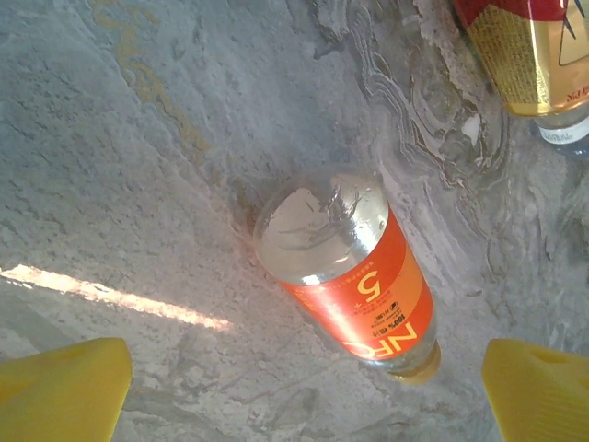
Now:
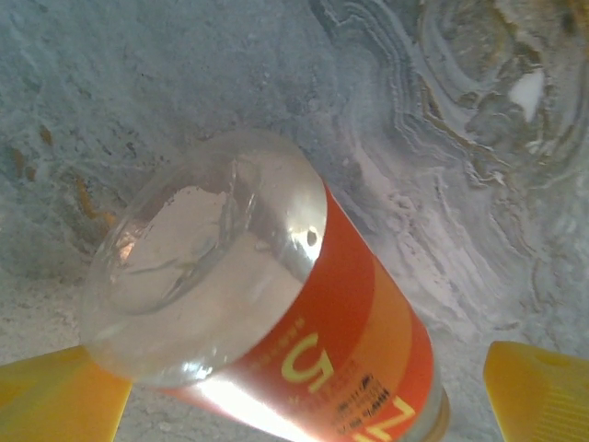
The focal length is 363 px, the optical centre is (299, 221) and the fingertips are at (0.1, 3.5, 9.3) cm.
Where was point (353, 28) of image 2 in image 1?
[379, 96]
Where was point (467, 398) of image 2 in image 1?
[452, 355]
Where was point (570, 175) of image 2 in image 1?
[502, 180]
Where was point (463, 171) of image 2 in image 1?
[439, 178]
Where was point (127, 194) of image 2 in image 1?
[263, 194]
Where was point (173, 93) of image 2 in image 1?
[291, 134]
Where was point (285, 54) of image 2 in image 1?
[345, 111]
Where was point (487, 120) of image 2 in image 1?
[450, 145]
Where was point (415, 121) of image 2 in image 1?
[411, 147]
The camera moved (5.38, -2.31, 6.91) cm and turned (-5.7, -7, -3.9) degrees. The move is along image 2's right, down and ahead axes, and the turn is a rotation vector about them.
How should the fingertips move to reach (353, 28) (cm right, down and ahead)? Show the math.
Same point in image 1: (379, 96)
Lens distortion: small
Corrected for the turn = (379, 96) rotated by (5.7, 7, 3.9) degrees = (442, 56)
Shift in x = 442 - 353 = 89 px
Pixels from centre = 442 - 299 = 143 px
Depth = (focal length * move right - pixels from centre * move ahead) / shift = (363 * 5.38 - 143 * 6.91) / 89 = (1952.94 - 988.13) / 89 = 964.81 / 89 = 10.8 cm
Right of the camera = (x - centre x) * depth / focal length = (353 - 299) * 10.8 / 363 = 1.6 cm
Down from the camera = (y - centre y) * depth / focal length = (28 - 221) * 10.8 / 363 = -5.7 cm
From the fingertips = (right, down, depth) - fingertips = (1.6, -5.7, 10.8) - (0.1, 3.5, 9.3) = (1.5, -9.2, 1.5) cm
Between the fingers? no
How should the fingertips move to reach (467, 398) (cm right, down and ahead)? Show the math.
Same point in image 1: (452, 355)
Lens distortion: small
Corrected for the turn = (452, 355) rotated by (5.7, 7, 3.9) degrees = (492, 334)
Shift in y = 334 - 398 = -64 px
Pixels from centre = 334 - 221 = 113 px
Depth = (focal length * move down - pixels from centre * move ahead) / shift = (363 * (-2.31) - 113 * 6.91) / (-64) = (-838.53 - 780.83) / (-64) = -1619.36 / (-64) = 25.3 cm
Right of the camera: about 11.9 cm
Down from the camera: about 12.5 cm
From the fingertips = (right, down, depth) - fingertips = (11.9, 12.5, 25.3) - (0.1, 3.5, 9.3) = (11.8, 9.0, 16.0) cm
Between the fingers? no
